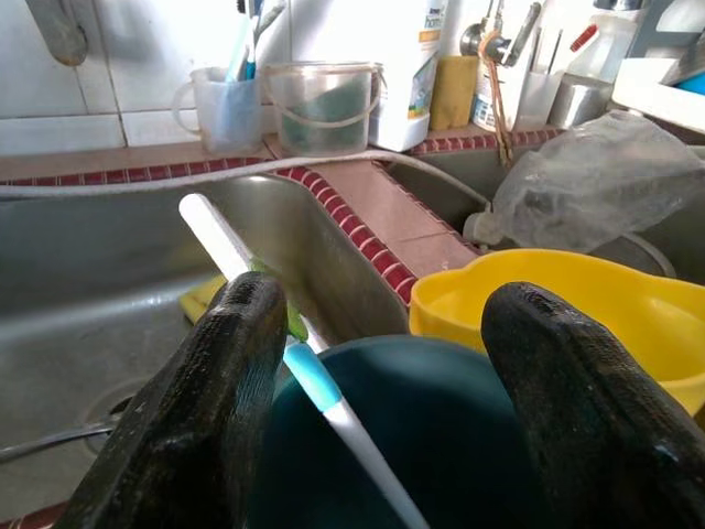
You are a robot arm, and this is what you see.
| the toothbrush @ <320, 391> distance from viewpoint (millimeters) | 125 |
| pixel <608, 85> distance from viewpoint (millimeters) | 640 |
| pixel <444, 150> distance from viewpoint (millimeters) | 573 |
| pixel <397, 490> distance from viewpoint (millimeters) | 127 |
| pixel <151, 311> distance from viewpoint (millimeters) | 487 |
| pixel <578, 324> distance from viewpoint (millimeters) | 77 |
